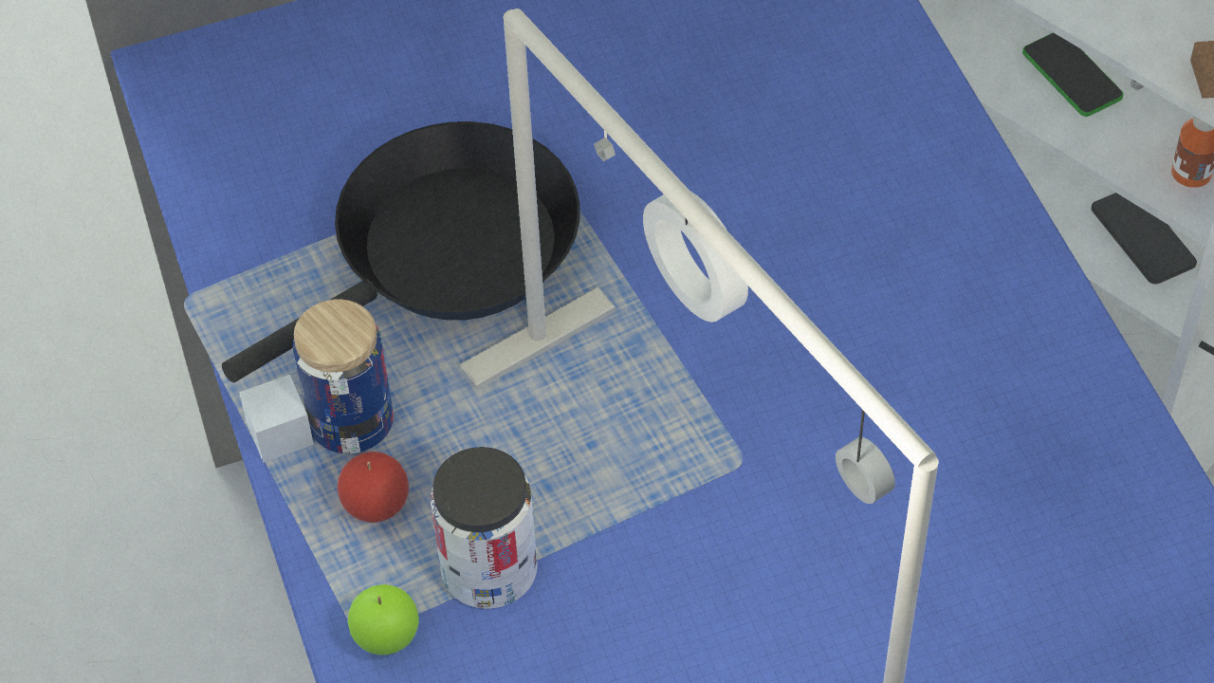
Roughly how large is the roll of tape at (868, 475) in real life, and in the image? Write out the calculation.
Real size ≈ 4.6 cm
Edges: (848, 444), (882, 496)
Size in pixels = √((882 − 848)² + (496 − 444)²) = 62 px
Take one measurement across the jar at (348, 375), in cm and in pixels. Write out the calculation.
Real size ≈ 7.7 cm
Edges: (300, 383), (385, 369)
Size in pixels = √((385 − 300)² + (383 − 369)²) = 86 px
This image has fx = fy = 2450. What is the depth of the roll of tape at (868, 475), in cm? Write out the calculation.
Distance from the camera = focal length × real size / size in pixels = 2450 × 4.6 / 62 = 181.8 cm
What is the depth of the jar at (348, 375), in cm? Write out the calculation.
Distance from the camera = focal length × real size / size in pixels = 2450 × 7.7 / 86 = 219.4 cm
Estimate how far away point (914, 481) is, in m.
1.743
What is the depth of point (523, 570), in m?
2.152
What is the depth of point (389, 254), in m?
2.416
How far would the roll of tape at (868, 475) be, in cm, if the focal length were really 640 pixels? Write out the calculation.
Distance from the camera = focal length × real size / size in pixels = 640 × 4.6 / 62 = 47.5 cm
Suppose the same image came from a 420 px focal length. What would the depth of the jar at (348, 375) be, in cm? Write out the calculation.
Distance from the camera = focal length × real size / size in pixels = 420 × 7.7 / 86 = 37.6 cm
